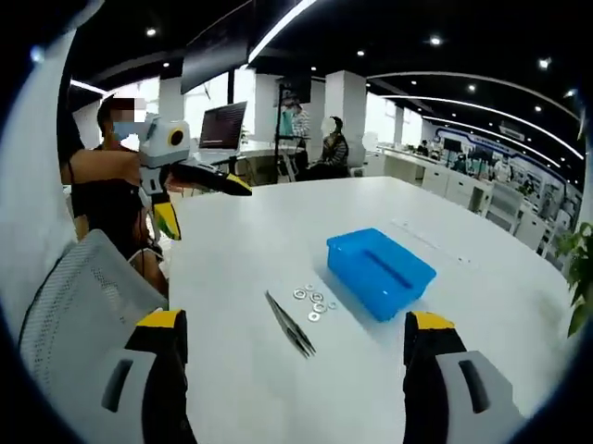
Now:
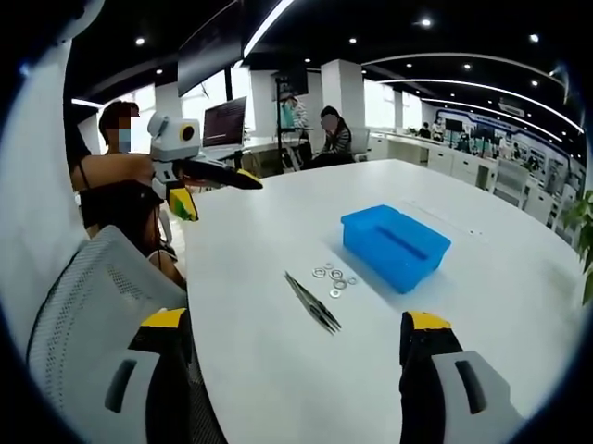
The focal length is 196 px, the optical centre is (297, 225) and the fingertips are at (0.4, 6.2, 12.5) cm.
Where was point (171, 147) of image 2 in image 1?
[159, 153]
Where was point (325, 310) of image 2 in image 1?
[301, 334]
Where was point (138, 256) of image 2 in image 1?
[122, 262]
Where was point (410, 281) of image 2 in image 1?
[390, 310]
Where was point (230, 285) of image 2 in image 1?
[211, 298]
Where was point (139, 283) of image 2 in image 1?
[122, 289]
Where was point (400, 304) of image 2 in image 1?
[379, 331]
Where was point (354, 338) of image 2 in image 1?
[331, 362]
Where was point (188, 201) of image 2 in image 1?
[171, 218]
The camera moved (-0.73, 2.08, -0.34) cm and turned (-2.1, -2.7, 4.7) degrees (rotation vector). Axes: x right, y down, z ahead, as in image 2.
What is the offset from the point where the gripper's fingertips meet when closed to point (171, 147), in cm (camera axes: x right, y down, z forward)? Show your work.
Match in image 1: (159, 153)
Lens distortion: too large to triangulate
Estimated depth ≈ 21.7 cm
Right of the camera ≈ -17.6 cm
Down from the camera ≈ -11.0 cm
Offset = (right, down, depth) - fingertips = (-17.6, -11.0, 21.7) - (0.4, 6.2, 12.5) = (-18.0, -17.2, 9.2) cm
If I closed now, would that point be between the fingertips? no
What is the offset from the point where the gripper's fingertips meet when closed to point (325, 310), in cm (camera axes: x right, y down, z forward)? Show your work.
Match in image 1: (301, 334)
Lens distortion: too large to triangulate
Estimated depth ≈ 22.9 cm
Right of the camera ≈ 3.5 cm
Down from the camera ≈ 10.7 cm
Offset = (right, down, depth) - fingertips = (3.5, 10.7, 22.9) - (0.4, 6.2, 12.5) = (3.1, 4.5, 10.4) cm
If I closed now, would that point be between the fingertips? no
